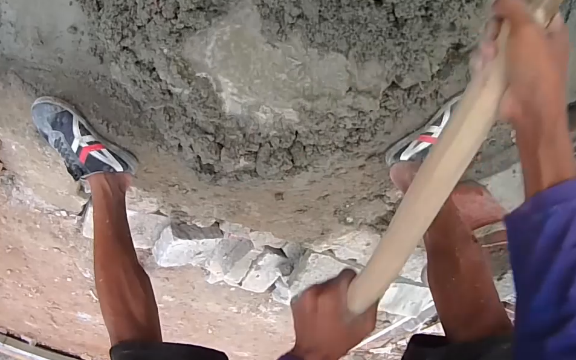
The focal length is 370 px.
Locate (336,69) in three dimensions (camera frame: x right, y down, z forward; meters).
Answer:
(0.082, -0.190, 0.618)

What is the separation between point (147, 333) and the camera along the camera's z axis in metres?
0.528

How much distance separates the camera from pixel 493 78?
0.891 feet

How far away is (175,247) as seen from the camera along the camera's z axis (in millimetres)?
1226

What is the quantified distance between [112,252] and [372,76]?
537 millimetres

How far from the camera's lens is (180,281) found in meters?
1.534

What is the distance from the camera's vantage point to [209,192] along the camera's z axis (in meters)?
0.866

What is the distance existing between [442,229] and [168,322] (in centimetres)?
177.6

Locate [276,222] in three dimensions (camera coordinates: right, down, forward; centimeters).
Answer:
(-3.1, 11.3, 98.0)

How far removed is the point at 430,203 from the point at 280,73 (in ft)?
1.302

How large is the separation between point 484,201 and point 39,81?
1.073 meters

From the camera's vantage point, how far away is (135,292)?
1.825 ft

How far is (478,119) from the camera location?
290mm

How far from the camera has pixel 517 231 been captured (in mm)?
277

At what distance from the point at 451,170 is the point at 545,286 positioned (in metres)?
0.134

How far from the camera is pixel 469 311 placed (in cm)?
45.7

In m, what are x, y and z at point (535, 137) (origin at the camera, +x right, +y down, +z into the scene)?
(0.195, -0.035, 0.246)

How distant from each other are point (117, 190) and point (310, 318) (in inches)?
19.84

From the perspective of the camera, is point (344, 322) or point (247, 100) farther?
point (247, 100)
